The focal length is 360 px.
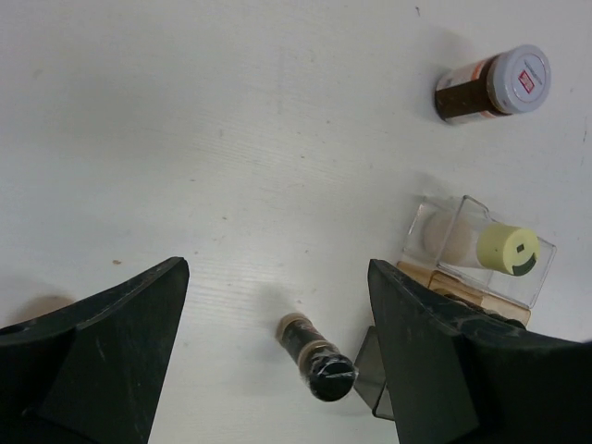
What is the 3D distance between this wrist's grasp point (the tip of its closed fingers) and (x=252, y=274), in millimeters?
229

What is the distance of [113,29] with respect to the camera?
30.5cm

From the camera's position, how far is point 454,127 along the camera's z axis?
1.417 ft

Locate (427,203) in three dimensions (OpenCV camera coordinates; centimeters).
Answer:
(16.5, -2.6, 43.1)

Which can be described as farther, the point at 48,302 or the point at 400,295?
the point at 48,302

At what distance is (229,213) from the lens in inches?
14.10

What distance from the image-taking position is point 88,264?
12.70 inches

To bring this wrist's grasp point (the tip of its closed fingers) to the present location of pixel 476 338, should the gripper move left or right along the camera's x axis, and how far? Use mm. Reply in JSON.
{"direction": "right", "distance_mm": 41}

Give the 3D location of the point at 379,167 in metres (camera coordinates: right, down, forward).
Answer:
(0.101, -0.065, 0.406)

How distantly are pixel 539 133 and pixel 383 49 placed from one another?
25.8 cm

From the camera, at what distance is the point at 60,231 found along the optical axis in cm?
31.2

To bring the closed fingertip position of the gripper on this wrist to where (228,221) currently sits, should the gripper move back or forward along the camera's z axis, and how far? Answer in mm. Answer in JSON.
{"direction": "forward", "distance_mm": 209}

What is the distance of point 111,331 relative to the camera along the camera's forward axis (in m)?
0.088

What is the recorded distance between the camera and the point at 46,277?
31.3 centimetres

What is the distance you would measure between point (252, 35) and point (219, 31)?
31 mm

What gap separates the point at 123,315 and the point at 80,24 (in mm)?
307

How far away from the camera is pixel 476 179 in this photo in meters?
0.453

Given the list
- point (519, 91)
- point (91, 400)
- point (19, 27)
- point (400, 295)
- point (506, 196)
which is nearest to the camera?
point (91, 400)

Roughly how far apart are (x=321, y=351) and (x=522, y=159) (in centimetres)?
37.8

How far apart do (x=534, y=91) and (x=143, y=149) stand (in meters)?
0.368

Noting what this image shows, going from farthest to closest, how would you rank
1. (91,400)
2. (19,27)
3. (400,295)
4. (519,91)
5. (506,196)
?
1. (506,196)
2. (519,91)
3. (19,27)
4. (400,295)
5. (91,400)

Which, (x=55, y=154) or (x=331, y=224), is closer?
(x=55, y=154)

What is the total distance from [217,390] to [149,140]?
26.0 centimetres

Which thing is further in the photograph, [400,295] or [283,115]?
[283,115]

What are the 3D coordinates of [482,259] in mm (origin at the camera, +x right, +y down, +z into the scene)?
(193, 34, 360)

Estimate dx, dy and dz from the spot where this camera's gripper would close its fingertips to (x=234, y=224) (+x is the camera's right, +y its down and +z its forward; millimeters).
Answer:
(-49, -18, 211)

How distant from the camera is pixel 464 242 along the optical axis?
0.378 meters
